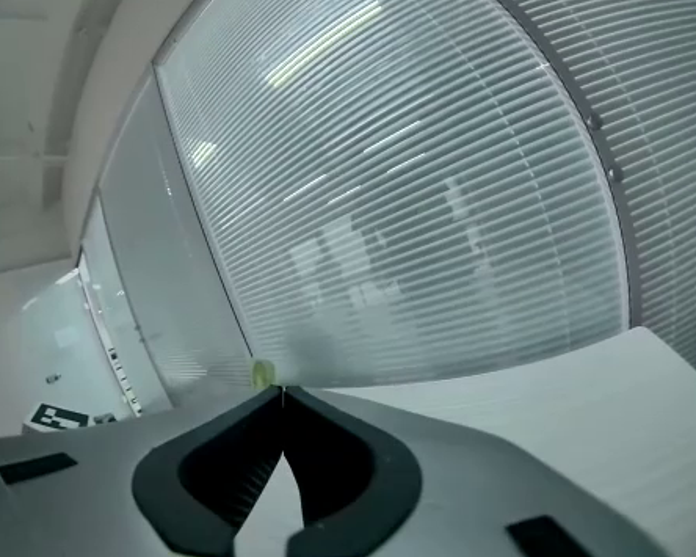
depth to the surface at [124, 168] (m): 0.814
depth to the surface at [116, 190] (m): 0.883
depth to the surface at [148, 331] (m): 1.056
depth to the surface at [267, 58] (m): 0.482
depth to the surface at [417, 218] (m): 0.503
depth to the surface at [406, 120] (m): 0.451
